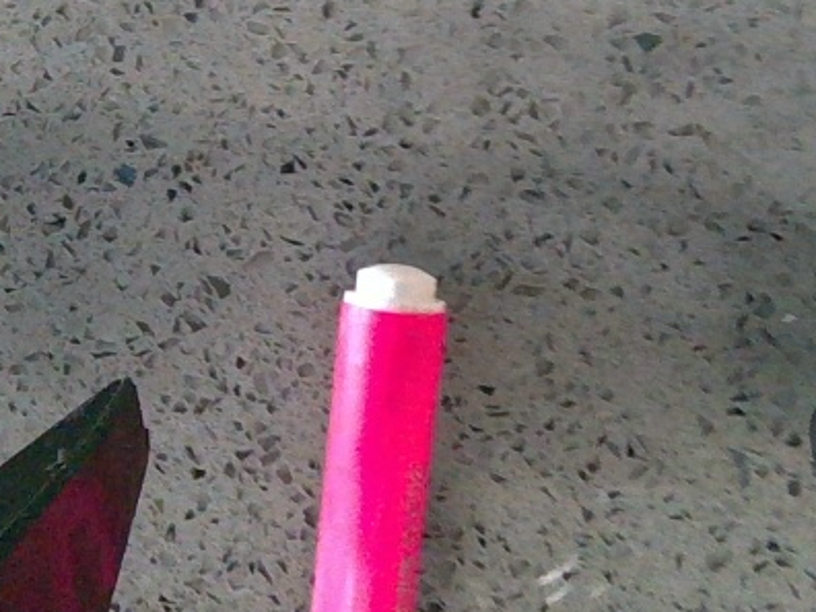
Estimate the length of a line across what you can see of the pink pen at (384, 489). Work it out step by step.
Physical size ≈ 1.5 cm
Edge pixels: (325, 484), (427, 494)
Size in pixels = sqrt((427 - 325)^2 + (494 - 484)^2) = 102 px
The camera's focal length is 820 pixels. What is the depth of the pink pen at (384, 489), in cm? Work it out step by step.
Distance = focal length * physical size / size in pixels = 820 * 1.5 / 102 = 12.1 cm
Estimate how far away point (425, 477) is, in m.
0.122
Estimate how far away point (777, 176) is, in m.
0.124
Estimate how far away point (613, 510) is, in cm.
12.6
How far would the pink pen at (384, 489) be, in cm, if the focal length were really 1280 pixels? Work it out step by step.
Distance = focal length * physical size / size in pixels = 1280 * 1.5 / 102 = 18.8 cm
